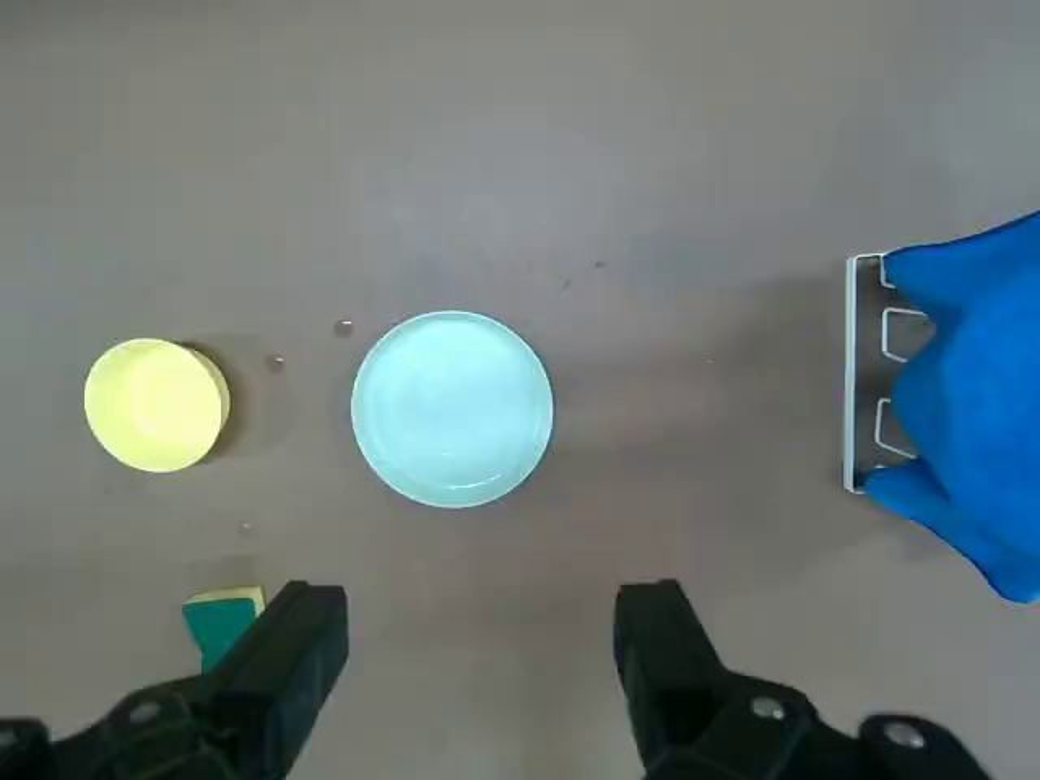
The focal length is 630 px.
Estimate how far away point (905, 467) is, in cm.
53.1
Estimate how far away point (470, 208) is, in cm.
56.1
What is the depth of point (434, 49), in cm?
53.6
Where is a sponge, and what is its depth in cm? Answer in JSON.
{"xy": [221, 624], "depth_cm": 60.1}
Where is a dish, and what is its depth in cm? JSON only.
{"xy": [155, 405], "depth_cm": 58.2}
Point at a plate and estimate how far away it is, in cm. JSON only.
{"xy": [452, 408], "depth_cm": 59.1}
